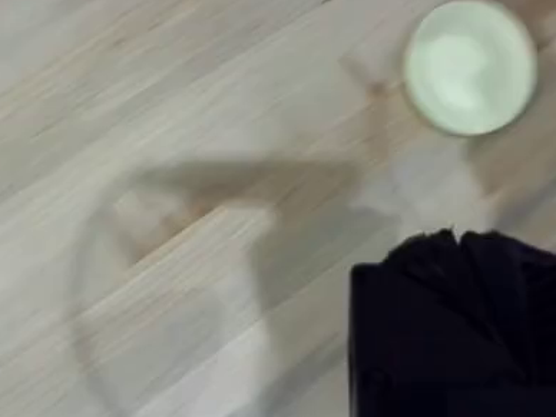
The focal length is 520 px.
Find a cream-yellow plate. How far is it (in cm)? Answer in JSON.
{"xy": [472, 53], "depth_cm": 44.7}
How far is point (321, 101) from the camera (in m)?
0.43
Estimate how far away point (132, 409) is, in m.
0.39
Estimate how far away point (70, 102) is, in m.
0.39
